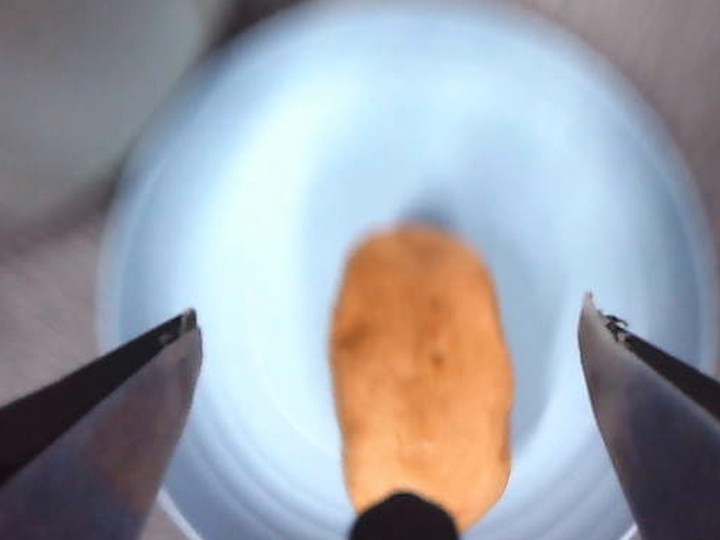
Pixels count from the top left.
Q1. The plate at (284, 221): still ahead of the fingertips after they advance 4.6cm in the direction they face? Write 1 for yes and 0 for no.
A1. 1

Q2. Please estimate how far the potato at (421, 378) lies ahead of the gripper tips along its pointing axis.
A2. Along the gripper's pointing direction, the potato at (421, 378) lies ahead of the fingertips by 3cm.

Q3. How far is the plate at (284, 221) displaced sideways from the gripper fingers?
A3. For the fingers to line up with the plate at (284, 221), the hand should shift 4cm left.

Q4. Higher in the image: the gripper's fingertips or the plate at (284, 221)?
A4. The plate at (284, 221) is higher in the image.

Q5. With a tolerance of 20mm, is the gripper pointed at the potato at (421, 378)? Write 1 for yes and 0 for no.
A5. 0

